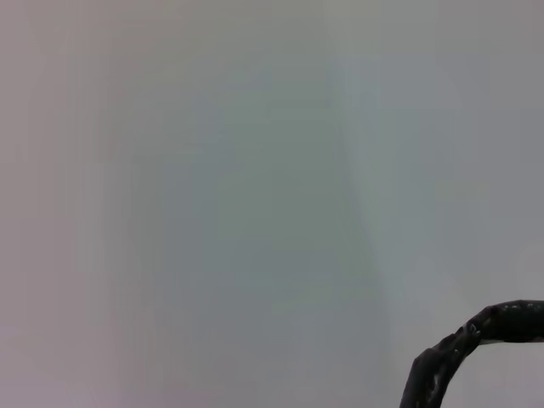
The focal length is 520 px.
Q1. Quick one: pixel (13, 182) or pixel (237, 42), which is farther out from the camera?
[A] pixel (13, 182)
[B] pixel (237, 42)
A1. B

Q2. Quick one: pixel (445, 316) or pixel (206, 344), which is farther out from the camera?
[A] pixel (206, 344)
[B] pixel (445, 316)
A2. B

